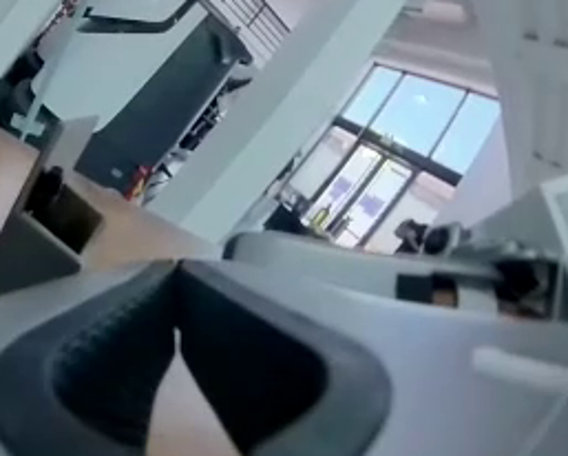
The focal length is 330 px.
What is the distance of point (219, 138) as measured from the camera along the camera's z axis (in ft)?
3.94

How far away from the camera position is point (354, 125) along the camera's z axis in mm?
7856

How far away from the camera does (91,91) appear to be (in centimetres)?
106.3

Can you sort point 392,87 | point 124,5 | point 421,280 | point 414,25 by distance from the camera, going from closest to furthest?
point 421,280, point 124,5, point 414,25, point 392,87

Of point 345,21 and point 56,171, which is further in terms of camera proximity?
point 345,21

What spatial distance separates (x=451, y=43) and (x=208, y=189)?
673.2 cm

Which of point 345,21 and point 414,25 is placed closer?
point 345,21

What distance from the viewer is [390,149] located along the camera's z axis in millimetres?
7196

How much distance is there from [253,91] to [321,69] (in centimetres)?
26.8

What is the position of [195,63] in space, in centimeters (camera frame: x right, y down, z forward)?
(-34.3, -67.2, 124.1)

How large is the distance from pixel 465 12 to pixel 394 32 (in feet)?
6.52

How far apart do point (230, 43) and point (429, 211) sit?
5.92 meters

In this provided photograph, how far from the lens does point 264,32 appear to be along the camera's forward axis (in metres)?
6.59

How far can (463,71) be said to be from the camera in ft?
20.58

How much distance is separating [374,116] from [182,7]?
719.1cm

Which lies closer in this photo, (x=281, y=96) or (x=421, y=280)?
(x=421, y=280)

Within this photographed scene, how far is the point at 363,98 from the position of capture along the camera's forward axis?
26.116ft

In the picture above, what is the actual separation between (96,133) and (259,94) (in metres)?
0.67

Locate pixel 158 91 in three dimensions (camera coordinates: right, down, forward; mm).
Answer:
(-496, -535, 1211)

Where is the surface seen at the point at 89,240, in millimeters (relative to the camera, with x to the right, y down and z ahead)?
(-143, 18, 234)

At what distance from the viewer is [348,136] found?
786.0 centimetres

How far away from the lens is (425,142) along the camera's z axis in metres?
6.85

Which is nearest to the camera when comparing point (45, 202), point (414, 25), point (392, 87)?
point (45, 202)
